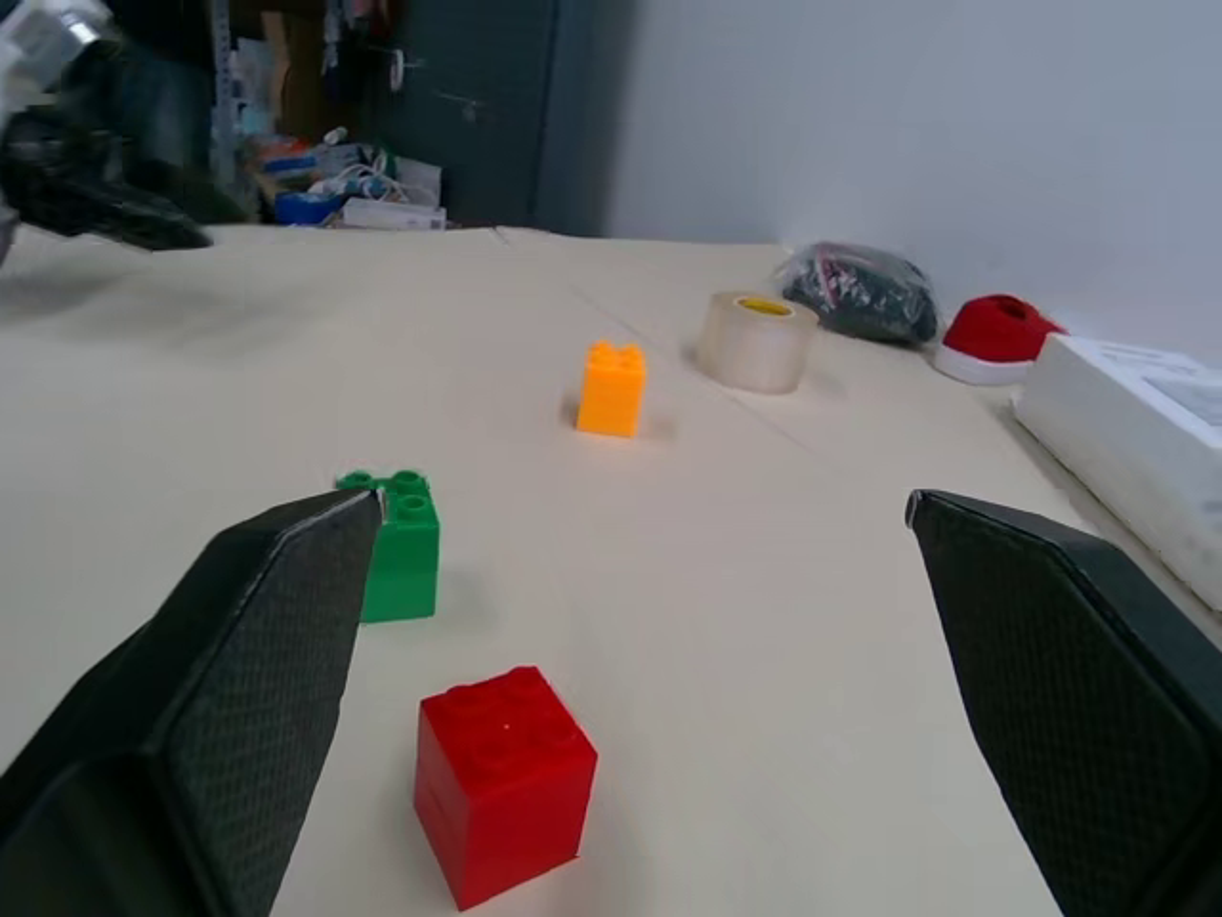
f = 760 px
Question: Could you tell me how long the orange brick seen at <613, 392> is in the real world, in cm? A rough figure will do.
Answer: 5 cm

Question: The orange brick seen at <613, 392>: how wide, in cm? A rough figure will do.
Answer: 3 cm

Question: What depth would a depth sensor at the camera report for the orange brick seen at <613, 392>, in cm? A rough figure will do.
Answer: 39 cm

